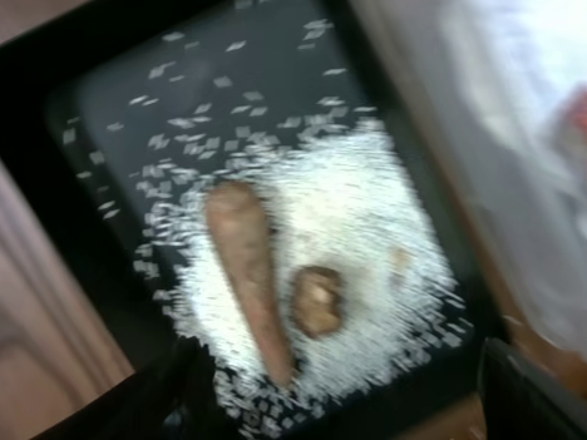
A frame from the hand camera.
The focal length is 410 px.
Query: How far must the jaws travel forward to reach the level of the black tray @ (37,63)?
(1) 1.7 cm
(2) 3.5 cm
(3) 14.6 cm
(4) 7.2 cm
Result: 3
Query: Need the left-right offset of the black tray wrt the fingertips.
(1) 15.6 cm to the left
(2) 15.6 cm to the right
Result: 1
Query: For pointing straight at the black tray, is the needed shift up or down in the camera frame?
(1) up
(2) down
Result: 1
